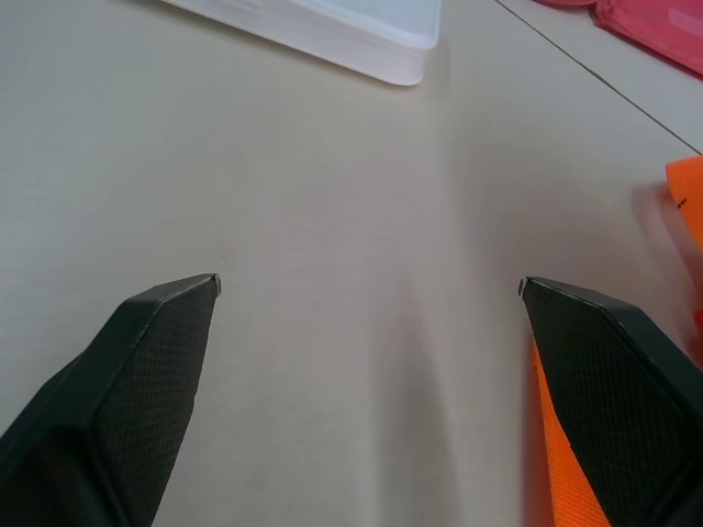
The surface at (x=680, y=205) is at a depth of 0.215m.
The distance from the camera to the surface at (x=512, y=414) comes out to 0.134m.
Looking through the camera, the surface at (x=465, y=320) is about 0.154m away.
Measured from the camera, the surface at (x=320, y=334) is 0.137m away.
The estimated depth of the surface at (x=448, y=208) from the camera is 0.188m.
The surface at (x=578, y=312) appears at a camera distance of 0.078m.
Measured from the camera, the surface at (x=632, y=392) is 0.063m away.
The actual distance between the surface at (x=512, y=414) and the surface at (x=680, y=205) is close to 0.161m.
